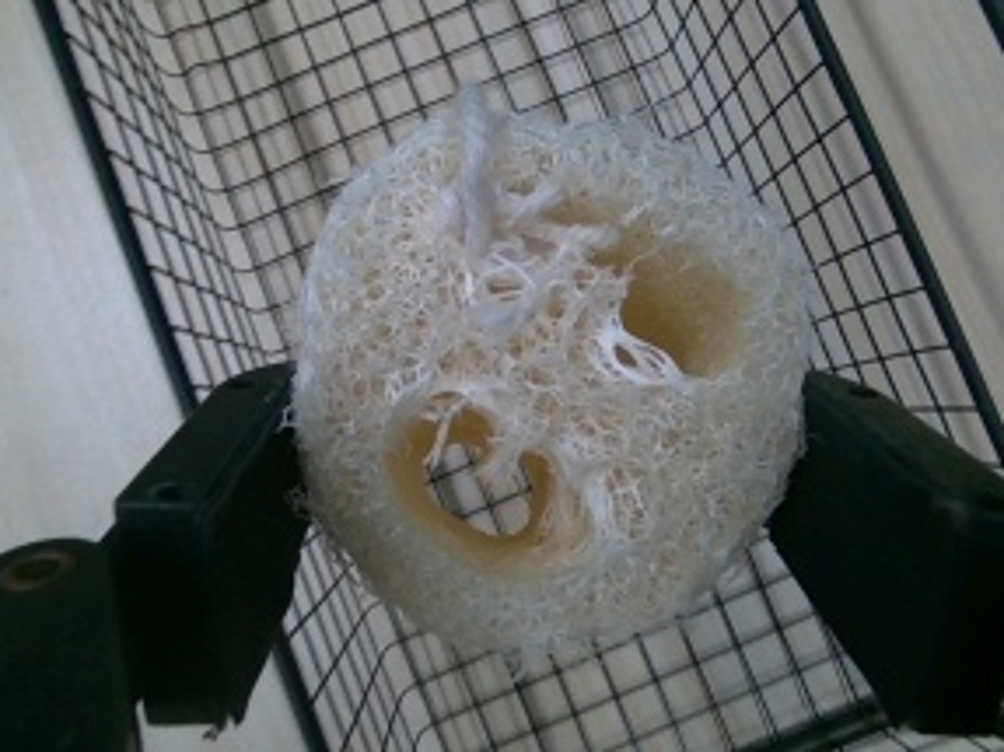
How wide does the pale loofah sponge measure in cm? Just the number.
5.0
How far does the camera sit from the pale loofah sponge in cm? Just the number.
7.0
